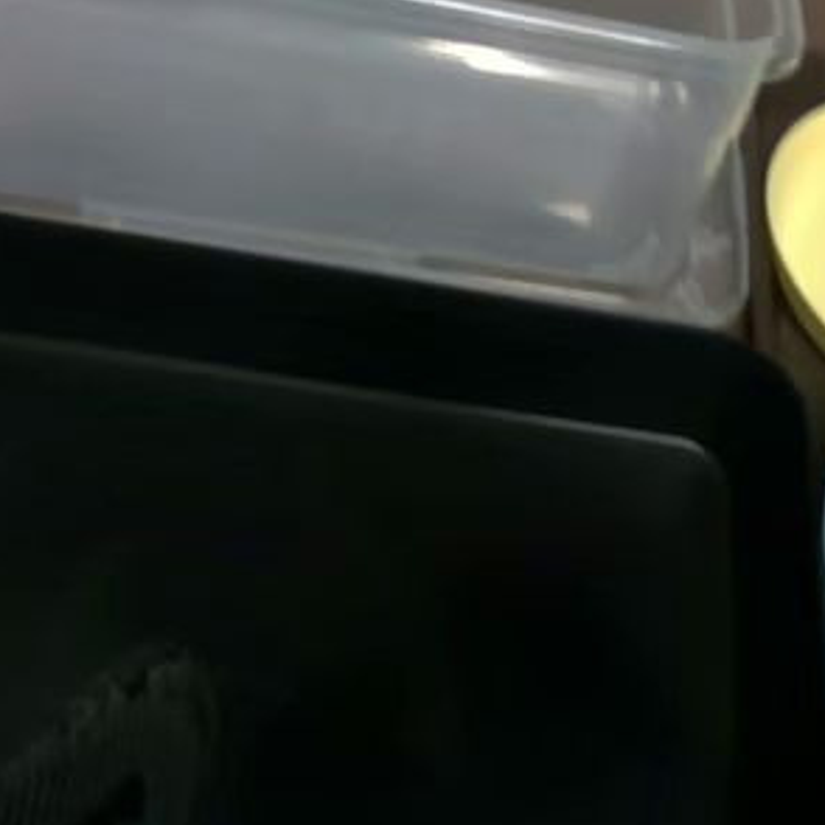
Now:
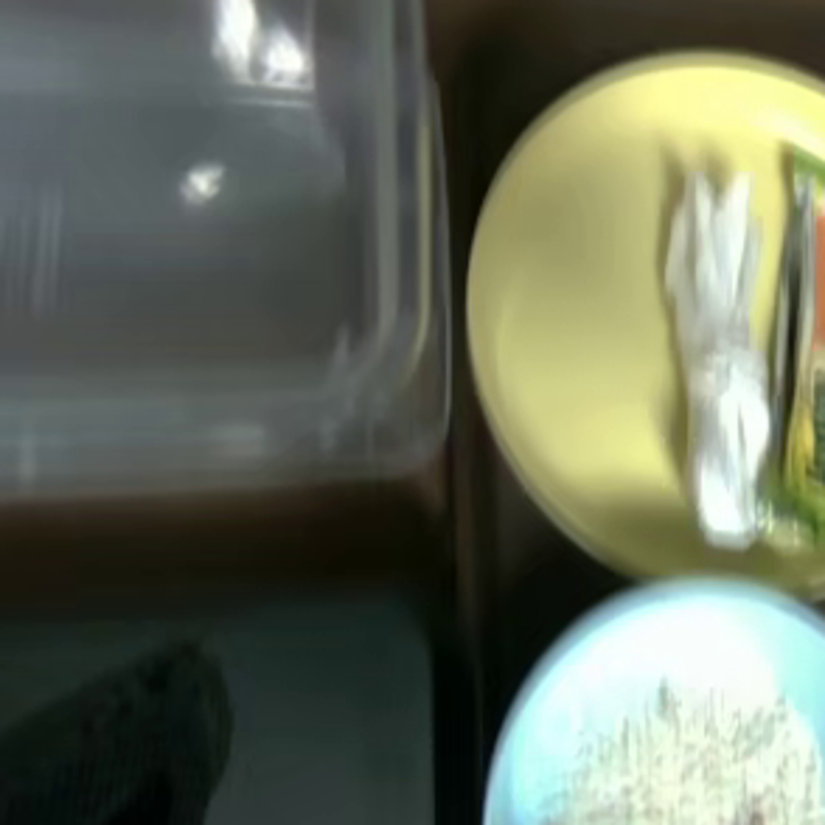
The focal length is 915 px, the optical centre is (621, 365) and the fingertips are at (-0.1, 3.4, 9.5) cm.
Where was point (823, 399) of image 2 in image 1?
out of view
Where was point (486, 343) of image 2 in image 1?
[782, 239]
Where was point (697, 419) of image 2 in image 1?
out of view
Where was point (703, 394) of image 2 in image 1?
out of view
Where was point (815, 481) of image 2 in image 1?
out of view
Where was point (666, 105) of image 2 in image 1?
out of view
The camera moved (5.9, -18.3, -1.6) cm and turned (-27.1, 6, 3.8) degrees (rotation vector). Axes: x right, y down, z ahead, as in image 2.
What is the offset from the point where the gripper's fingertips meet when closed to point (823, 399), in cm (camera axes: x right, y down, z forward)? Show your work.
Same point in image 1: out of view, so can't triangulate
Depth by eye ≈ 31.8 cm
Right of the camera = (x - centre x) · depth / focal length = (823 - 621) · 31.8 / 915 = 7.0 cm
Down from the camera = (y - centre y) · depth / focal length = (399 - 365) · 31.8 / 915 = 1.2 cm
From the fingertips = (right, down, depth) - fingertips = (7.0, 1.2, 31.8) - (-0.1, 3.4, 9.5) = (7.1, -2.2, 22.3) cm
Is that point where the fingertips would close? no
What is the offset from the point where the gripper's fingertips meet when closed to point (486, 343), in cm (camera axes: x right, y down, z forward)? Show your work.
Same point in image 1: (782, 239)
Lens distortion: small
Without the rotation = (782, 239) rotated by (27.1, -6, -3.8) degrees = (679, -279)
Shift in y = -279 - 343 = -622 px
Pixels from centre = -279 - 365 = -644 px
Depth = (focal length · move down - pixels from centre · move ahead) / shift = (915 · (-18.3) - (-644) · (-1.6)) / (-622) = (-16744.5 - 1030.4) / (-622) = -17774.9 / (-622) = 28.6 cm
Right of the camera = (x - centre x) · depth / focal length = (486 - 621) · 28.6 / 915 = -4.2 cm
Down from the camera = (y - centre y) · depth / focal length = (343 - 365) · 28.6 / 915 = -0.7 cm
From the fingertips = (right, down, depth) - fingertips = (-4.2, -0.7, 28.6) - (-0.1, 3.4, 9.5) = (-4.1, -4.1, 19.1) cm
Is that point where the fingertips would close? no
